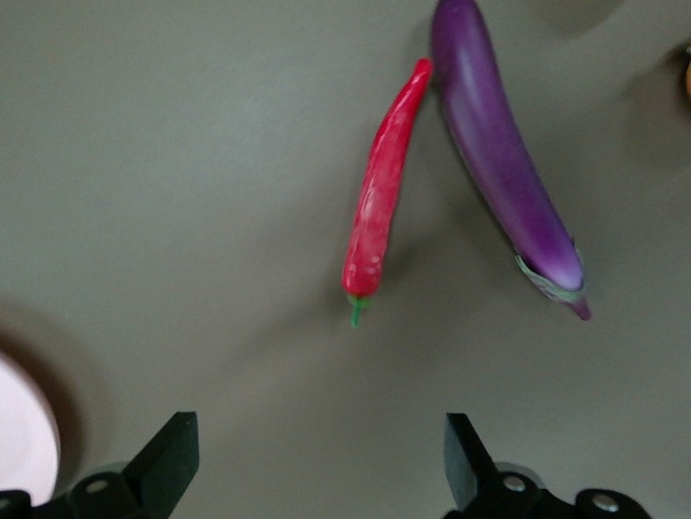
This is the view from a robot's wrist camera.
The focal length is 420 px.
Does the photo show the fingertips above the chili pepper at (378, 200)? No.
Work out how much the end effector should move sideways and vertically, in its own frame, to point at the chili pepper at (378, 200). 3.0cm to the right, 9.5cm up.
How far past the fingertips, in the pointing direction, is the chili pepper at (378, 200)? 13.3cm.
